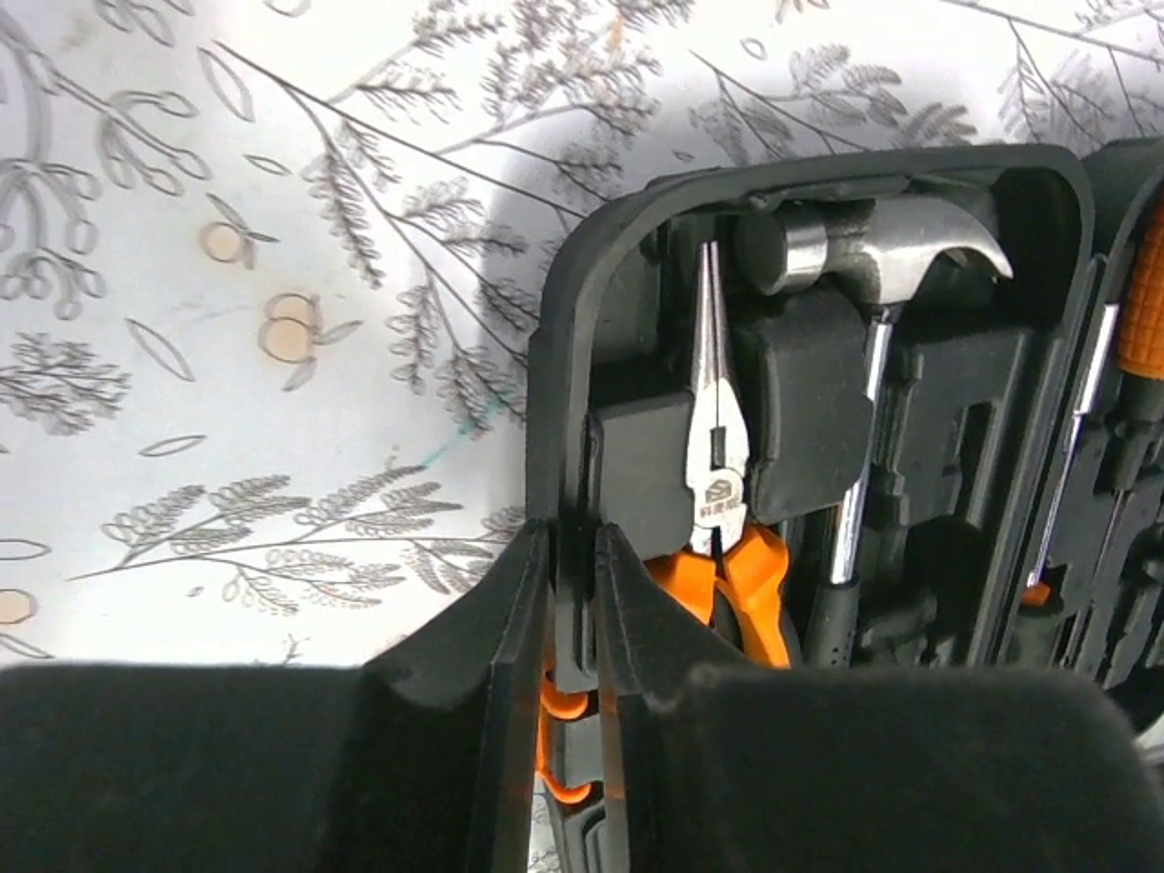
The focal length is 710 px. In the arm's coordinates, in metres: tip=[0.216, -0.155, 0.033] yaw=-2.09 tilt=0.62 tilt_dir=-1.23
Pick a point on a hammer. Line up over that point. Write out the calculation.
Hammer: pixel (879, 244)
Where the gripper would land: (569, 534)
Error right in the image ≈ 0.072 m
Error up in the image ≈ 0.056 m
Image right, in the arm's axes = (cos(yaw), sin(yaw)) = (cos(-2.09), sin(-2.09)) = (-0.496, -0.868)
Image up, in the arm's axes = (-sin(yaw), cos(yaw)) = (0.868, -0.496)
Move = error right × image right + error up × image up = 0.072 × (-0.496, -0.868) + 0.056 × (0.868, -0.496) = (0.013, -0.090) m
Target = tip + move = (0.216, -0.155) + (0.013, -0.090) = (0.229, -0.245) m
Length of the move = √(0.013² + (-0.090)²) = 0.091 m
Lined up before the move (within 0.02 m)? 0.091 ≥ 0.02, so no
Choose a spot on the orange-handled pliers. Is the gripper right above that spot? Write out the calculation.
Orange-handled pliers: pixel (733, 555)
Where the gripper would land: (569, 534)
Error right in the image ≈ 0.044 m
Error up in the image ≈ -0.016 m
Image right, in the arm's axes = (cos(yaw), sin(yaw)) = (cos(-2.09), sin(-2.09)) = (-0.496, -0.868)
Image up, in the arm's axes = (-sin(yaw), cos(yaw)) = (0.868, -0.496)
Move = error right × image right + error up × image up = 0.044 × (-0.496, -0.868) + (-0.016) × (0.868, -0.496) = (-0.036, -0.030) m
Target = tip + move = (0.216, -0.155) + (-0.036, -0.030) = (0.180, -0.185) m
Length of the move = √((-0.036)² + (-0.030)²) = 0.047 m
Lined up (within 0.02 m)? 0.047 ≥ 0.02, so no
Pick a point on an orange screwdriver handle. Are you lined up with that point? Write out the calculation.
Orange screwdriver handle: pixel (1137, 337)
Where the gripper would land: (569, 534)
Error right in the image ≈ 0.182 m
Error up in the image ≈ 0.024 m
Image right, in the arm's axes = (cos(yaw), sin(yaw)) = (cos(-2.09), sin(-2.09)) = (-0.496, -0.868)
Image up, in the arm's axes = (-sin(yaw), cos(yaw)) = (0.868, -0.496)
Move = error right × image right + error up × image up = 0.182 × (-0.496, -0.868) + 0.024 × (0.868, -0.496) = (-0.069, -0.170) m
Target = tip + move = (0.216, -0.155) + (-0.069, -0.170) = (0.147, -0.325) m
Length of the move = √((-0.069)² + (-0.170)²) = 0.183 m
Lined up (within 0.02 m)? 0.183 ≥ 0.02, so no
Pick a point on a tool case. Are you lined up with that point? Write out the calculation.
Tool case: pixel (995, 368)
Where the gripper would land: (569, 534)
Error right in the image ≈ 0.120 m
Error up in the image ≈ 0.022 m
Image right, in the arm's axes = (cos(yaw), sin(yaw)) = (cos(-2.09), sin(-2.09)) = (-0.496, -0.868)
Image up, in the arm's axes = (-sin(yaw), cos(yaw)) = (0.868, -0.496)
Move = error right × image right + error up × image up = 0.120 × (-0.496, -0.868) + 0.022 × (0.868, -0.496) = (-0.040, -0.115) m
Target = tip + move = (0.216, -0.155) + (-0.040, -0.115) = (0.176, -0.270) m
Length of the move = √((-0.040)² + (-0.115)²) = 0.122 m
Lined up (within 0.02 m)? 0.122 ≥ 0.02, so no
